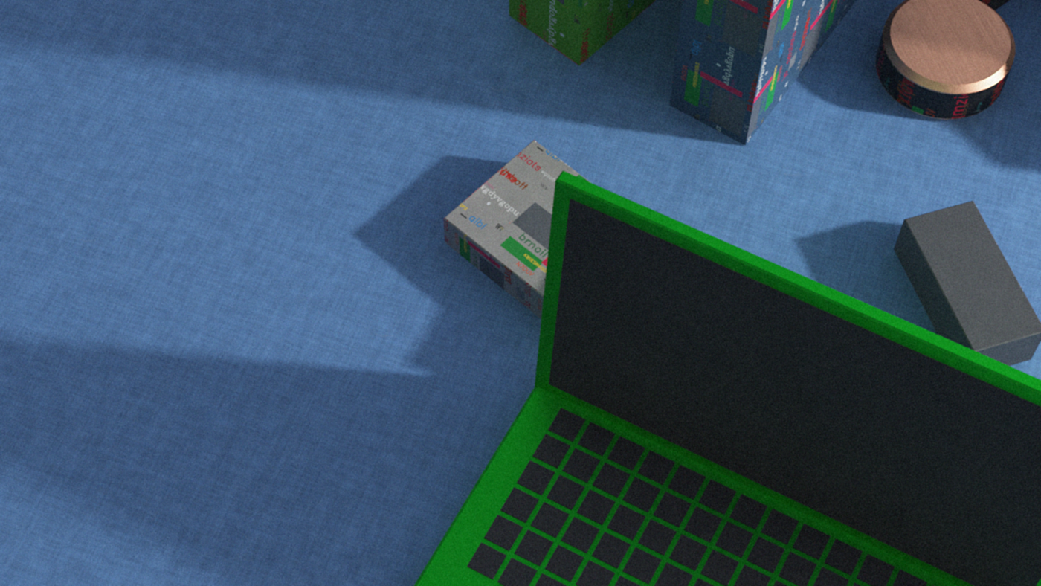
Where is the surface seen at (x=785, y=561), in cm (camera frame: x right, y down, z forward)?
(14.5, 14.7, 94.4)

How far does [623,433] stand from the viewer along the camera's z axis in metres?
0.986

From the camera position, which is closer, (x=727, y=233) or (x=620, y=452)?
(x=620, y=452)

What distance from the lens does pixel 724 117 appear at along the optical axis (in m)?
1.097

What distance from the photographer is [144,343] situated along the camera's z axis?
1029 millimetres

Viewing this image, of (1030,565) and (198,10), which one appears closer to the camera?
(1030,565)

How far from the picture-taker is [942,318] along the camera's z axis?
1020mm

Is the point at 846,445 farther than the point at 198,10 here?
No

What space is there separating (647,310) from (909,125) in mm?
313

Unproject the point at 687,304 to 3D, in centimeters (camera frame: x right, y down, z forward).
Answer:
(8.5, 0.6, 87.3)

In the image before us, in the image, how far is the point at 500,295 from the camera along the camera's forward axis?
3.437 ft

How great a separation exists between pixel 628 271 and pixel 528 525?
6.61 inches

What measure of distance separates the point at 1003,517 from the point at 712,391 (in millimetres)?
161

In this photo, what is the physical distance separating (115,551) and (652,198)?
39.1 centimetres

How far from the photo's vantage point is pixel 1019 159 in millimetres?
1103

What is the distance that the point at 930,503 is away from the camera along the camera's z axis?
0.894 m

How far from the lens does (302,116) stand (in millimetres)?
1118
